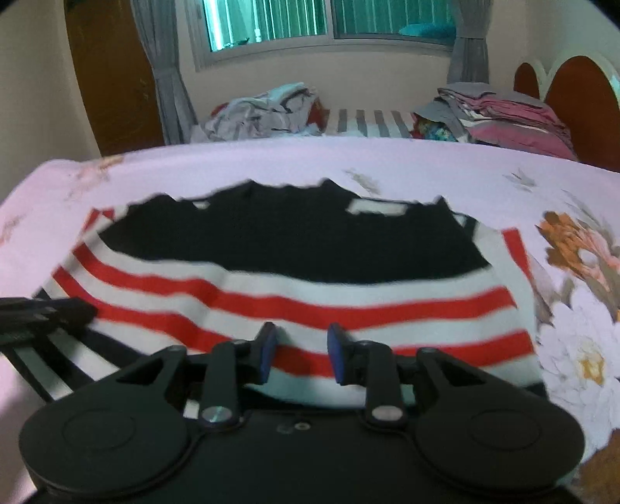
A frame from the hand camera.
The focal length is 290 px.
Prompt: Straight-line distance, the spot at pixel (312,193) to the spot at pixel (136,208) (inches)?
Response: approx 8.2 inches

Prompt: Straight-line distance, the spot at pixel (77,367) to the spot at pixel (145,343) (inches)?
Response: approx 2.9 inches

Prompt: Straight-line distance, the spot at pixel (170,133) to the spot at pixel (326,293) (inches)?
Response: approx 75.9 inches

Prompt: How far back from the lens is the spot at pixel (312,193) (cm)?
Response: Its depth is about 29.5 centimetres.

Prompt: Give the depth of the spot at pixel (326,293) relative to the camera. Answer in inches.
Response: The depth is 7.7 inches.

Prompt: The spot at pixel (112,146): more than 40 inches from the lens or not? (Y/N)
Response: Y

